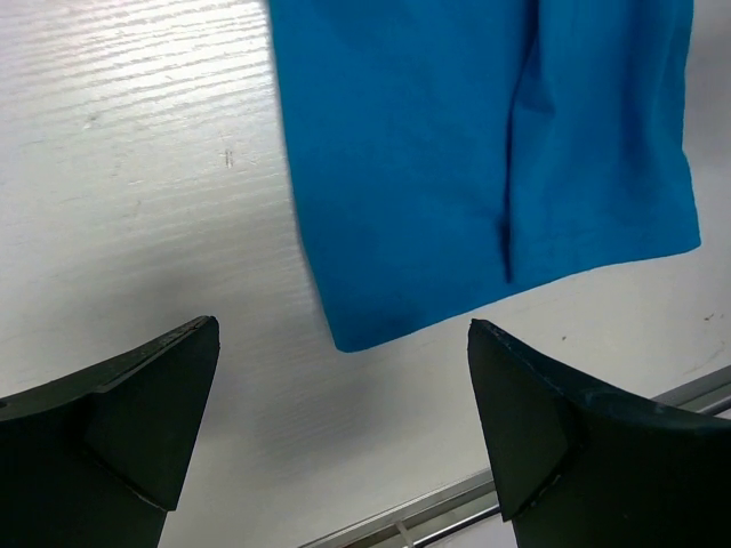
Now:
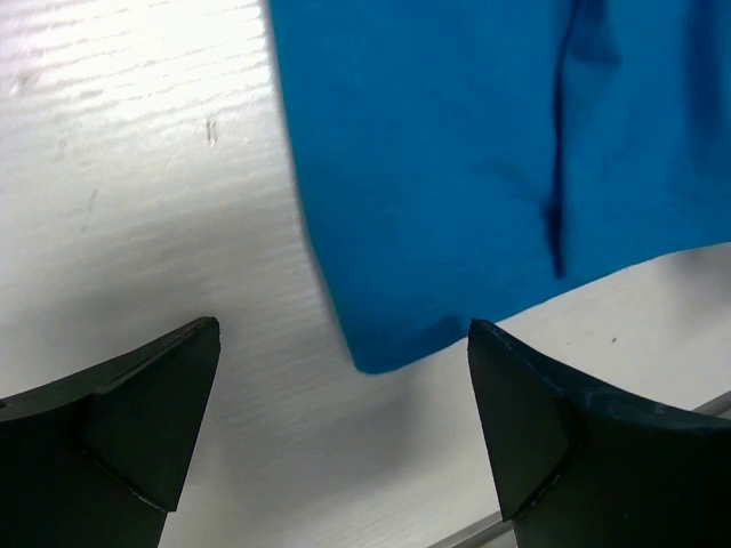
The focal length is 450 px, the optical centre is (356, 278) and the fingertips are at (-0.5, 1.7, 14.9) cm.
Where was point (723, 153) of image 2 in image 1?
[648, 186]
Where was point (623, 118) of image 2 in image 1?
[563, 154]
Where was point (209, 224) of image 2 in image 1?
[224, 229]
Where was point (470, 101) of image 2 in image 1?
[434, 138]
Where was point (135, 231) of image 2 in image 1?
[167, 232]
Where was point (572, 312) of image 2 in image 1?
[523, 311]
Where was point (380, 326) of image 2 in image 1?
[357, 314]
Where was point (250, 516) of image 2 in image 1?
[251, 472]
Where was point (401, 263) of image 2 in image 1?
[376, 264]
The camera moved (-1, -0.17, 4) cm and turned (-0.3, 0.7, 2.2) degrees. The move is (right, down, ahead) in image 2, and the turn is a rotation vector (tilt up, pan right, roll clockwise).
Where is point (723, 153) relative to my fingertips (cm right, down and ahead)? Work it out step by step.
Match in image 1: (648, 186)
Lens distortion: small
Without the rotation = (648, 186) rotated by (0.3, -0.7, -2.2) degrees = (637, 173)
Disparity in x = 637 - 723 = -86 px
Pixels from centre = 637 - 356 = 281 px
Depth = (focal length · move right - pixels from centre · move ahead) / disparity = (450 · (-1) - 281 · 4) / (-86) = (-450 - 1124) / (-86) = -1574 / (-86) = 18.3 cm
Right of the camera ≈ 15.1 cm
Down from the camera ≈ -5.1 cm
From the fingertips = (right, down, depth) - fingertips = (15.1, -5.1, 18.3) - (-0.5, 1.7, 14.9) = (15.6, -6.8, 3.4) cm
Between the fingers? no
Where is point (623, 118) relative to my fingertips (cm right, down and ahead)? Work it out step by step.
Match in image 1: (563, 154)
Lens distortion: small
Without the rotation = (563, 154) rotated by (0.3, -0.7, -2.2) degrees = (552, 144)
Disparity in x = 552 - 623 = -71 px
Pixels from centre = 552 - 356 = 196 px
Depth = (focal length · move right - pixels from centre · move ahead) / disparity = (450 · (-1) - 196 · 4) / (-71) = (-450 - 784) / (-71) = -1234 / (-71) = 17.4 cm
Right of the camera = (x - centre x) · depth / focal length = (623 - 356) · 17.4 / 450 = 10.3 cm
Down from the camera = (y - centre y) · depth / focal length = (118 - 278) · 17.4 / 450 = -6.2 cm
From the fingertips = (right, down, depth) - fingertips = (10.3, -6.2, 17.4) - (-0.5, 1.7, 14.9) = (10.8, -7.9, 2.5) cm
Between the fingers? no
